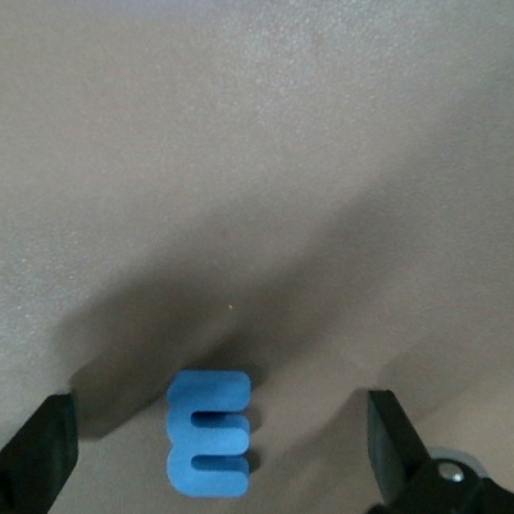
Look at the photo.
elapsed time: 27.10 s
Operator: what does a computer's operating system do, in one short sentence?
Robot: it manages the hardware and lets other programs run.
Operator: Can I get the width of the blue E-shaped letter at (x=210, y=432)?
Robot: 2.4 centimeters.
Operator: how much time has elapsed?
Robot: 27.10 seconds
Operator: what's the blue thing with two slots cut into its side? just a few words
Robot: a letter, like an m or e
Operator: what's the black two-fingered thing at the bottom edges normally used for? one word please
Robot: gripping
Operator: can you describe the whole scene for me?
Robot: a blue foam-like piece shaped like a rounded letter m or e lies on a plain greyish-beige surface. two black gripper fingers poke in from the bottom left and bottom right corners, and soft dark shadows stretch across the surface.
